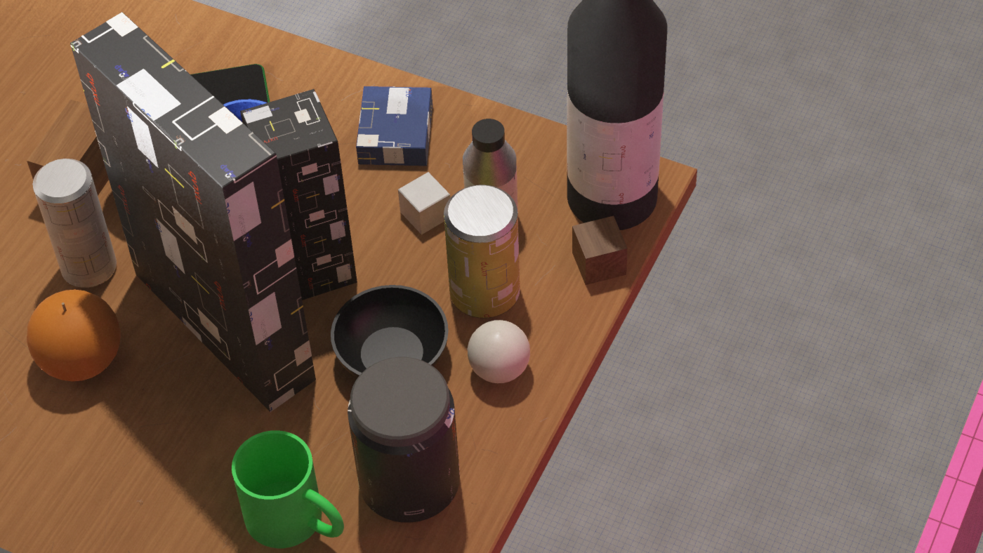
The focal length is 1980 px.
What's the distance to the box at (199, 208) from the camera position?
=> 1.61 m
How far is it from the ball at (498, 351) over to the jar at (404, 439)?
=> 0.18 m
Let me check the distance from the box at (199, 208) to the point at (466, 262).
=> 0.27 m
Estimate the real-world distance between the point at (732, 250) and the point at (399, 420).
=> 1.47 m
Estimate the distance between the camera and the jar at (404, 439).
=> 1.60 m
What distance separates the point at (498, 239) from the camera?
=> 1.75 m
In this picture, how far from the camera is the ball at (498, 351)?
=> 1.75 m
How far from the camera would you say the point at (399, 420) is?
=> 1.61 m
